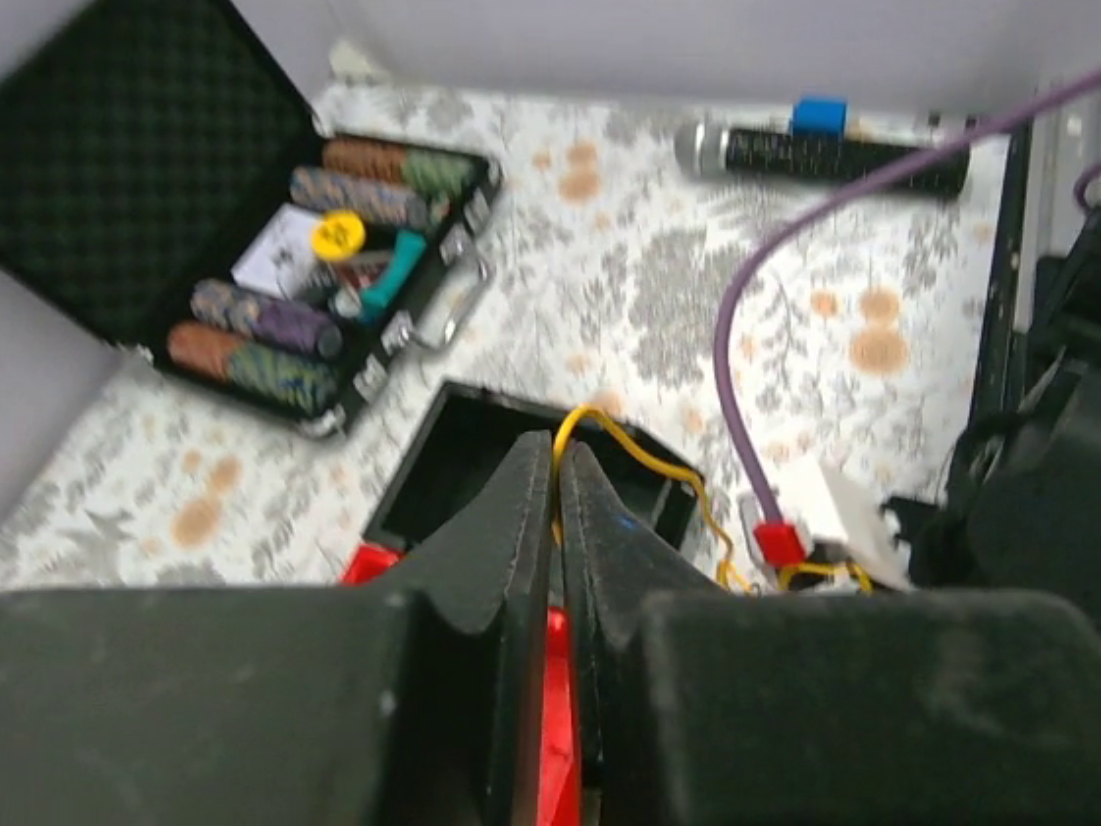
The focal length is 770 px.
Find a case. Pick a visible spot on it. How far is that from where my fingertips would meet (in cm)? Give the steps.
Where the fingertips would meet: at (556, 455), depth ≈ 14.9 cm
Case: at (132, 157), depth ≈ 63.8 cm
Ahead = object depth - fingertip depth = 63.8 - 14.9 = 48.9 cm
Right of the fingertips ≈ -35.9 cm
Down from the fingertips ≈ -18.9 cm
Total distance = √(ahead² + right² + down²) = √(48.9² + (-35.9)² + (-18.9)²) = 63.5 cm
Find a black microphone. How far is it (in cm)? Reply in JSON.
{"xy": [707, 150], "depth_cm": 64.7}
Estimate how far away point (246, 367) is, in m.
0.613
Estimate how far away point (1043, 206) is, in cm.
57.9
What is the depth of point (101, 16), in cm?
59.5
